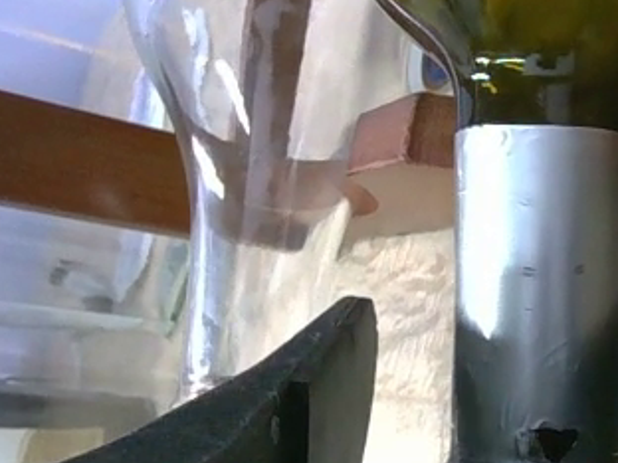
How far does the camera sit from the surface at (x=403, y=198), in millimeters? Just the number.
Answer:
202
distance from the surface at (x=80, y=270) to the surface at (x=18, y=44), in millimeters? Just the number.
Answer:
614
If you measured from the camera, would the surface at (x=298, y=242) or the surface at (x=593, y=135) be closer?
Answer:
surface at (x=593, y=135)
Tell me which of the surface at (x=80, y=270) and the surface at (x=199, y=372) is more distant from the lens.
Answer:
surface at (x=80, y=270)
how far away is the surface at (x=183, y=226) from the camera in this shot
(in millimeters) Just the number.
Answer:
276
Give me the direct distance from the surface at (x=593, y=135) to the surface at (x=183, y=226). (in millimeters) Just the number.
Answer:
175
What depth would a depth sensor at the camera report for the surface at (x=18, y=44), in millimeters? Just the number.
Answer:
975
